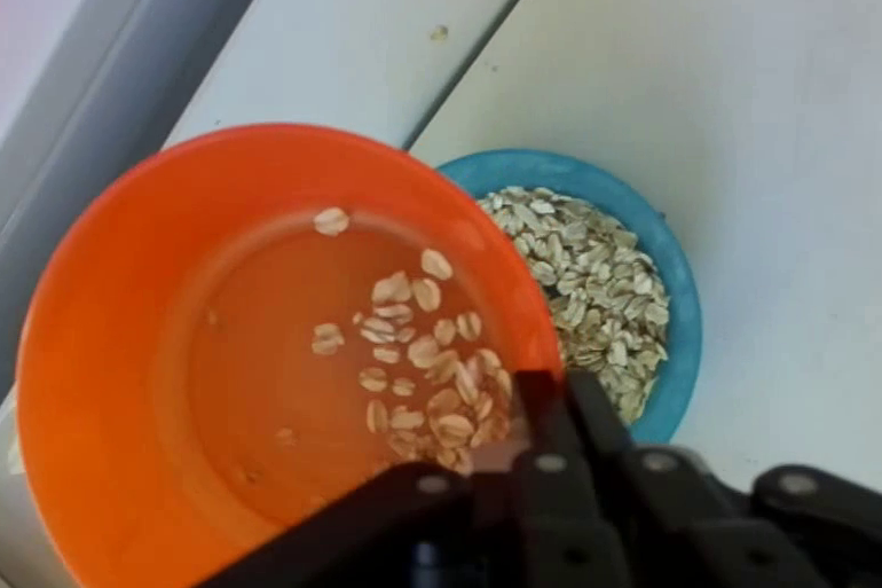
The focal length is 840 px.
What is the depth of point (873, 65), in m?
0.277
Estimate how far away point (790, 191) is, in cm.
28.8
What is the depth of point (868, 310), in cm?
28.6
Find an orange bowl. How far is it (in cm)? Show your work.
Location: (108, 378)
Opposite edges: (20, 444), (497, 228)
Size in the image = √((497 − 20)² + (444 − 228)²) = 524 px
Physical size ≈ 11.3 cm
Distance from the camera = focal length × physical size / size in the image = 840 × 11.3 / 524 = 18.1 cm
